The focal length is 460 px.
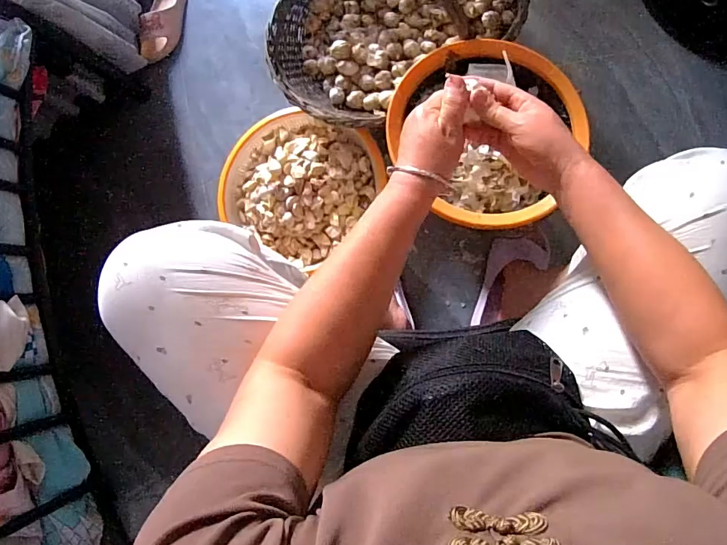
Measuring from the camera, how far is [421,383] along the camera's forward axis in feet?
1.198

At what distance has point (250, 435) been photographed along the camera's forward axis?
0.288 metres

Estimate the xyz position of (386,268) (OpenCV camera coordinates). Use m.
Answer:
(0.020, -0.004, 0.409)

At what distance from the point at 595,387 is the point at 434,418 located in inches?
6.80

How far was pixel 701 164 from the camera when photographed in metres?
0.347

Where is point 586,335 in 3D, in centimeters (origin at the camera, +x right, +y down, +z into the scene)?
(21.6, 5.9, 40.9)

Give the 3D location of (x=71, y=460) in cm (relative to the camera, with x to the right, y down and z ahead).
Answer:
(-38.4, 23.1, 47.1)

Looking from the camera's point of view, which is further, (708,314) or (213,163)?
(213,163)

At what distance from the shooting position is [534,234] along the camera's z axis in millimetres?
814

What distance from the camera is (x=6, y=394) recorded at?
0.423 m

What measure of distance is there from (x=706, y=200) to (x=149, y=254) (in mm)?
519

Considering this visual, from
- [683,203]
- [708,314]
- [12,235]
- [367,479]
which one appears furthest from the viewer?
[12,235]

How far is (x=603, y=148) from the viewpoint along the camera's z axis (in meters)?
0.805

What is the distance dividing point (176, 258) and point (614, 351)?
0.424 meters

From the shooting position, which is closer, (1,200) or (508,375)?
(508,375)

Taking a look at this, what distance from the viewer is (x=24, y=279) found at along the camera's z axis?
0.499 m

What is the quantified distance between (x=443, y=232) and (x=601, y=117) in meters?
0.410

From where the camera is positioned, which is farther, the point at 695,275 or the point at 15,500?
the point at 15,500

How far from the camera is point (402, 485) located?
0.818ft

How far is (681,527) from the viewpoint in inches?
6.76

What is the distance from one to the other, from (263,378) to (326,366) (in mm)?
58

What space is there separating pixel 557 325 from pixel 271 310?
0.931 feet

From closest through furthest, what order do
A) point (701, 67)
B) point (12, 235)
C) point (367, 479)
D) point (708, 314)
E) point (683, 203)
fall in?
point (367, 479) < point (708, 314) < point (683, 203) < point (12, 235) < point (701, 67)
